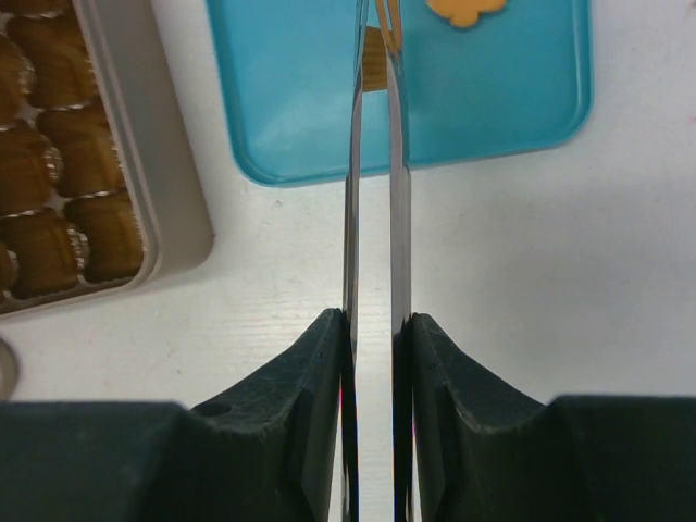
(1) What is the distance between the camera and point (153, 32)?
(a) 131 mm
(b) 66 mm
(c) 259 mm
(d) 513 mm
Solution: (c)
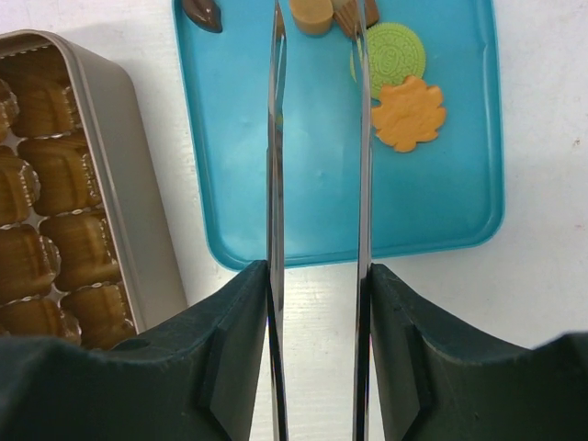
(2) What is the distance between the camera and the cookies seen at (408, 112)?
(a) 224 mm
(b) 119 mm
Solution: (a)
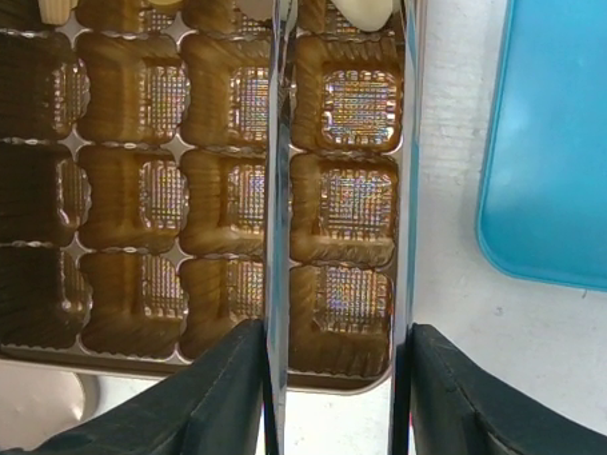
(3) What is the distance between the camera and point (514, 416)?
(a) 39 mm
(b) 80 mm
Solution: (b)
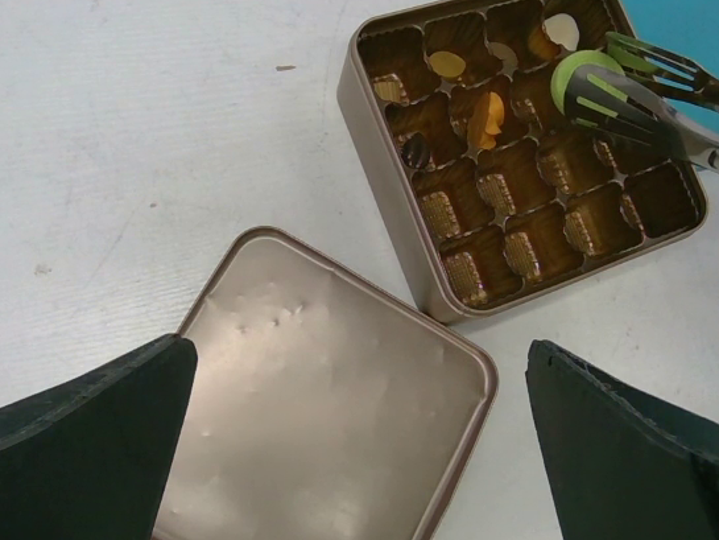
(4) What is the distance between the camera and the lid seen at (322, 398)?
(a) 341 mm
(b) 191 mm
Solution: (a)
